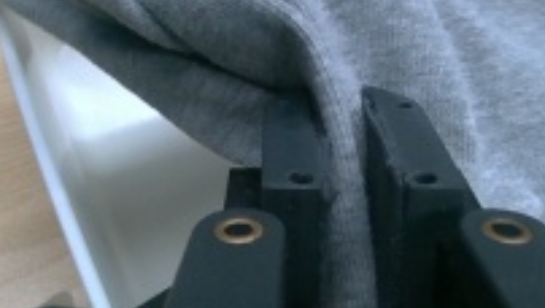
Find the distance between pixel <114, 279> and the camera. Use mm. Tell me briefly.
201 mm.

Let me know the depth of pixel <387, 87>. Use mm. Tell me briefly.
Roughly 109 mm.

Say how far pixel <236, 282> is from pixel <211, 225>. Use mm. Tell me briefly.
roughly 11 mm

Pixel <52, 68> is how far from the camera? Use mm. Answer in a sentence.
The camera is 239 mm from pixel <52, 68>.

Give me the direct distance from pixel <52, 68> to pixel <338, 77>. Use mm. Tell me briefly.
Approximately 175 mm.

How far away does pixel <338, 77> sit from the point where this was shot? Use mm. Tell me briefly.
Depth: 98 mm.

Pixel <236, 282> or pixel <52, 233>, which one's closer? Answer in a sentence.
Pixel <236, 282> is closest.

